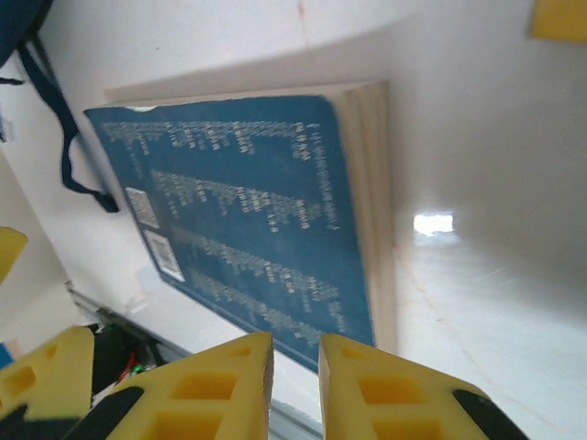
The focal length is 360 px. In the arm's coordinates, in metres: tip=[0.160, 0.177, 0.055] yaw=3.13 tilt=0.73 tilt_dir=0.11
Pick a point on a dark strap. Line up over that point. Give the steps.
Dark strap: pixel (49, 92)
Going straight down, the gripper lands at: (369, 282)
Gap right in the picture ~ -0.284 m
Gap up in the picture ~ 0.019 m
Picture right, in the arm's axes = (cos(yaw), sin(yaw)) = (cos(3.13), sin(3.13)) = (-1.000, 0.012)
Picture up, in the arm's axes = (-sin(yaw), cos(yaw)) = (-0.012, -1.000)
Move = gap right * picture right + gap up * picture up = -0.284 * (-1.000, 0.012) + 0.019 * (-0.012, -1.000) = (0.284, -0.022) m
Goal = tip + move = (0.160, 0.177) + (0.284, -0.022) = (0.444, 0.155) m
Length of the move = sqrt(0.284**2 + (-0.022)**2) = 0.285 m
Lined up to begin with (within 0.02 m)? 0.285 >= 0.02, so no
